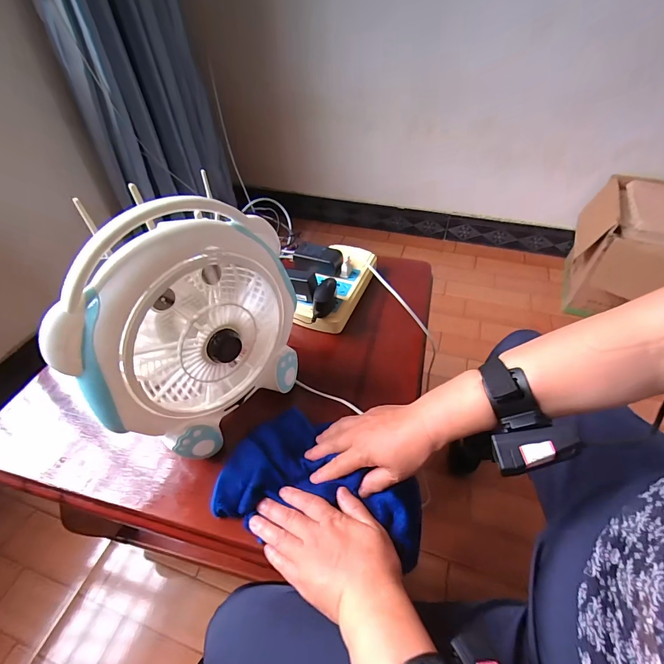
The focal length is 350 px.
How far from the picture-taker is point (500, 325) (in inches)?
50.11

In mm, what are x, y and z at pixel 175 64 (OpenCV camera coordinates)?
(-518, -883, 1171)

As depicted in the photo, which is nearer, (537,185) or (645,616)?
(645,616)

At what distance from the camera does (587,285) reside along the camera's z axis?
118.1 cm

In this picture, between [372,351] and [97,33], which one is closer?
[372,351]

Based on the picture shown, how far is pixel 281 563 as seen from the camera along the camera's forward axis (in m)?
0.35

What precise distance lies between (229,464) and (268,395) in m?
0.11

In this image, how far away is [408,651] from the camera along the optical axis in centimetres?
23.9

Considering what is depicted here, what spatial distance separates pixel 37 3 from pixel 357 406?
1.22 m

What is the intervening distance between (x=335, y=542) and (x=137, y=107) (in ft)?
4.23

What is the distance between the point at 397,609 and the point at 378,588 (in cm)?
2.1

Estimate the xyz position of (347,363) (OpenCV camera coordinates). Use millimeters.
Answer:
(25, 48, 547)

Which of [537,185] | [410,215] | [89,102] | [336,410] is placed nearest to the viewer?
[336,410]

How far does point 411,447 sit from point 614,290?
116.7 cm

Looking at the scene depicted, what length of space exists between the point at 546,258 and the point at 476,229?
12.77 inches

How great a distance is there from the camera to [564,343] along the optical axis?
1.033 ft

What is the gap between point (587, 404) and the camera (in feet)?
0.99

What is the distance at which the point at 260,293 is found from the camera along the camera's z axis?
0.41 meters

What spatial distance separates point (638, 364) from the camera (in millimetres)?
280

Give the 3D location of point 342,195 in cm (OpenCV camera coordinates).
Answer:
(5.0, -63.6, 164.6)

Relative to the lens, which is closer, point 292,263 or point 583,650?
point 583,650

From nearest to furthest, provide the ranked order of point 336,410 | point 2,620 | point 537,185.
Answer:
point 336,410 < point 2,620 < point 537,185

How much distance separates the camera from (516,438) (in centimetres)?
31.3
